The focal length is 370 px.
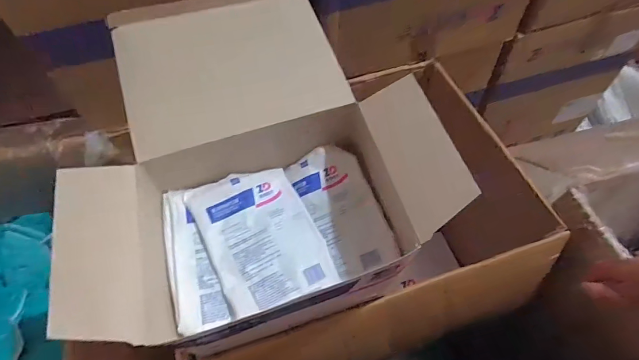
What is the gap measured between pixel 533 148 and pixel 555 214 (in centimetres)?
82.7

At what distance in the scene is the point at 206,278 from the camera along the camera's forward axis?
42.3 cm

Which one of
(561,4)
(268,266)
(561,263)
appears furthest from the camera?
(561,4)

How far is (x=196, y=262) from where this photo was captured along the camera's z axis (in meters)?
0.430

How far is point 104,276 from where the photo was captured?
336 millimetres

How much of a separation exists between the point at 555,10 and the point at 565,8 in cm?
2.2

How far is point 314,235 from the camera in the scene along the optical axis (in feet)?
1.514

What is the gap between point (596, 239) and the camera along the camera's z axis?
1.750 feet

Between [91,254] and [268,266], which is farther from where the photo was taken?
[268,266]

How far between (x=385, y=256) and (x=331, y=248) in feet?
0.217

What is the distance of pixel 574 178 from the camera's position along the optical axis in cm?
57.5

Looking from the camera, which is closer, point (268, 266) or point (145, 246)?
point (145, 246)

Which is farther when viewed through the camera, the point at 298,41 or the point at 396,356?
the point at 396,356

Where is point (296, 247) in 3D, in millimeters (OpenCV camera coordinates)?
(-27, 81, 447)

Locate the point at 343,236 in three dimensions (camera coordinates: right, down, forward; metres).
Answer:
(0.031, 0.071, 0.464)

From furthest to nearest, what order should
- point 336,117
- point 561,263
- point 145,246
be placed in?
1. point 561,263
2. point 336,117
3. point 145,246

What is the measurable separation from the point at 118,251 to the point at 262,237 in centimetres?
15.5

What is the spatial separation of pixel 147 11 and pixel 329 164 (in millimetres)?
305

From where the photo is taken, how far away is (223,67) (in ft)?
1.705

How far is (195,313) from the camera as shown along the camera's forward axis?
40.0 cm

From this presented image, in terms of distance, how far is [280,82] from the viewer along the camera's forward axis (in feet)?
1.746

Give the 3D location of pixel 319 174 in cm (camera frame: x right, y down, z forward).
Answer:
(0.0, -0.7, 49.7)

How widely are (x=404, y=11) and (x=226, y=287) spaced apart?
57.9 cm
